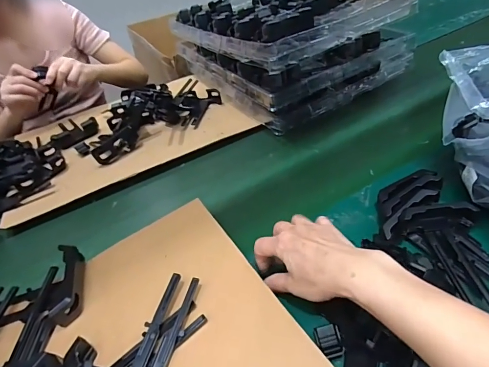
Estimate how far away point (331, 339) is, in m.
0.340
